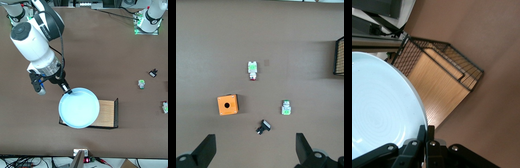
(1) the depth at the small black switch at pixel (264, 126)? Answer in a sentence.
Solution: The depth of the small black switch at pixel (264, 126) is 59.9 centimeters.
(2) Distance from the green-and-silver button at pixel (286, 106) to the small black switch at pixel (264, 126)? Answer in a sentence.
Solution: A straight line from the small black switch at pixel (264, 126) to the green-and-silver button at pixel (286, 106) would be 13.1 centimeters long.
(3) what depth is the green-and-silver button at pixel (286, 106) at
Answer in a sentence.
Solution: The z-distance from the camera to the green-and-silver button at pixel (286, 106) is 59.9 centimeters.
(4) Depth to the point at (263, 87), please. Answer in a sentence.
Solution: In camera coordinates, the point at (263, 87) has a depth of 62.1 centimeters.
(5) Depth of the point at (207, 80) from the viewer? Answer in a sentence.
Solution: The camera's distance to the point at (207, 80) comes out to 62.6 centimeters.
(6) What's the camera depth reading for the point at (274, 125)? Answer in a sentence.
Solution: The camera sees the point at (274, 125) at a depth of 62.5 centimeters.
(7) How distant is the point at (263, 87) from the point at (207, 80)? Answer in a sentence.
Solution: The distance of the point at (207, 80) from the point at (263, 87) is about 25.5 centimeters.
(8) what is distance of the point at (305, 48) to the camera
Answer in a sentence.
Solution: The photo places the point at (305, 48) at a depth of 61.0 centimeters.
